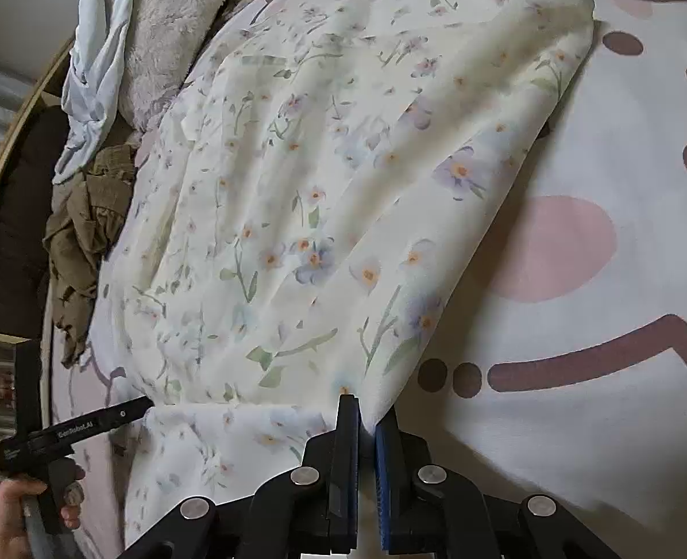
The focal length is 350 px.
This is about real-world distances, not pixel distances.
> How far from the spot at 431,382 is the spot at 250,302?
11.7 centimeters.
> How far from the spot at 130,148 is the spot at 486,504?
72.0 centimeters.
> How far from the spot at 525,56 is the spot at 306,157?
14.4 centimeters.
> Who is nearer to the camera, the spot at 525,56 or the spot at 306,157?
The spot at 525,56.
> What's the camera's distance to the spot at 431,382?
13.5 centimeters.
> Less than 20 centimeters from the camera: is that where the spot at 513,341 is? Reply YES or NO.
YES.
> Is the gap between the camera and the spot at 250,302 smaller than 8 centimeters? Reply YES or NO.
NO.
